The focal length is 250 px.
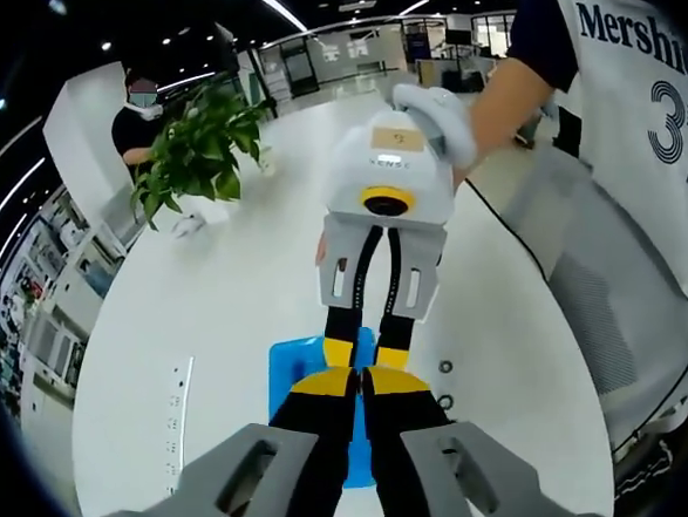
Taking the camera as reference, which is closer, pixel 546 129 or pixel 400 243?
pixel 400 243

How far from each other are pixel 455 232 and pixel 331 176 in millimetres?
333

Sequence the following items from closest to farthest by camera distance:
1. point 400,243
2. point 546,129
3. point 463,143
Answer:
point 463,143
point 400,243
point 546,129

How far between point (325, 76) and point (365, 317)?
6776mm

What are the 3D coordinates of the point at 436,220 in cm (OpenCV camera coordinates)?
(5.4, -2.2, 13.7)

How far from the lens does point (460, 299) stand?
1.006 feet

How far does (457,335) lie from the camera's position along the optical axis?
274 mm

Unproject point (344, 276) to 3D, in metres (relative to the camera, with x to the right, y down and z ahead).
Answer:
(0.000, 0.012, 0.169)

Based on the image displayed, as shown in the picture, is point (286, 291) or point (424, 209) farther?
point (286, 291)

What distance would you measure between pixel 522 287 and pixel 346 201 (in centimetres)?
30.5

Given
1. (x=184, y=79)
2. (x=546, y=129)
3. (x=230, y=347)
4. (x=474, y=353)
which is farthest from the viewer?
(x=184, y=79)

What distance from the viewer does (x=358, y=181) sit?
0.377 feet

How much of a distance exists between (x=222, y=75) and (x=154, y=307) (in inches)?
259.10

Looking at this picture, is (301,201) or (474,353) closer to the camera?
(474,353)

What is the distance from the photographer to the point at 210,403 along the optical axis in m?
0.279

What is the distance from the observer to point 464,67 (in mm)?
3339

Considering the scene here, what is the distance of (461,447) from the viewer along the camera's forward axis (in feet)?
0.146

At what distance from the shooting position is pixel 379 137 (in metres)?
0.109

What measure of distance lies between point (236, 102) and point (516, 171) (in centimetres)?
220.5

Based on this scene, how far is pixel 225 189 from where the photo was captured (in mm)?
511

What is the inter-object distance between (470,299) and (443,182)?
0.245 metres

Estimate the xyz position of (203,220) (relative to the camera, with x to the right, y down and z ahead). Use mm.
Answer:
(-416, -109, 639)

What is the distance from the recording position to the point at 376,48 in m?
4.382
